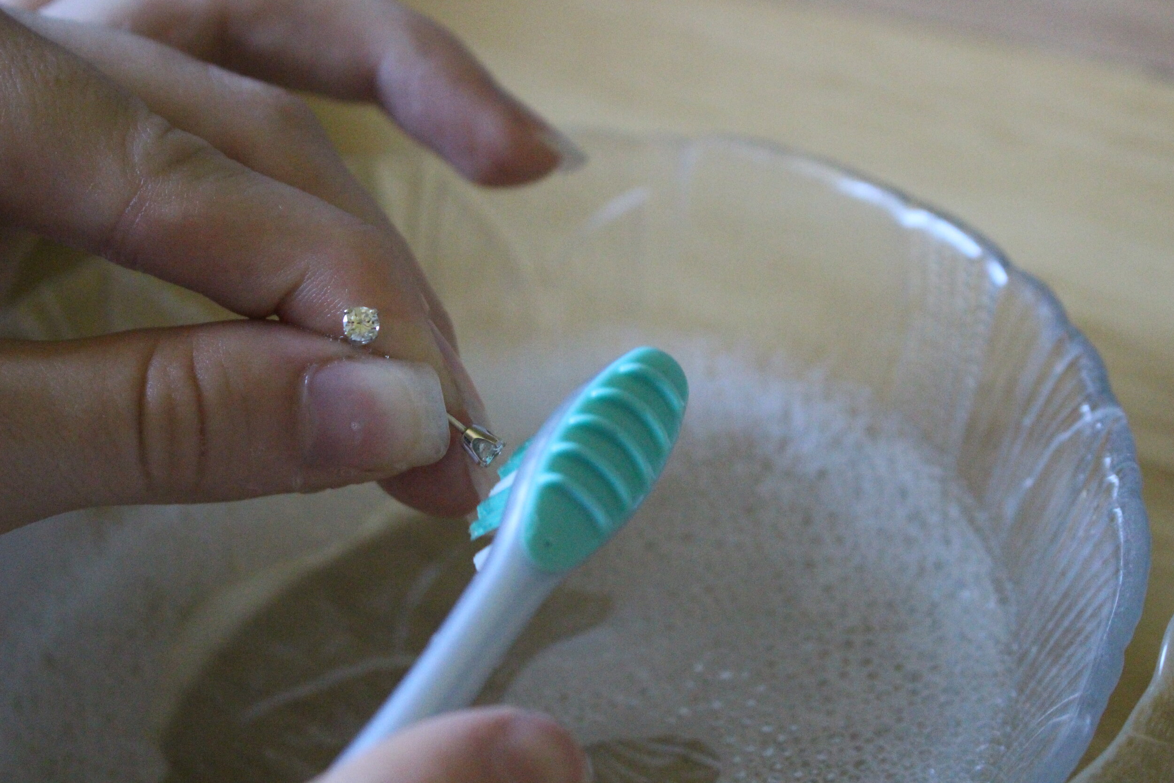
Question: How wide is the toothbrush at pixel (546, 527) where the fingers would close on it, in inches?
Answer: approximately 0.5 in

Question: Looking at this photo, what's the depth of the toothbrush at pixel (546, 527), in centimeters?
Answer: approximately 17.9 cm

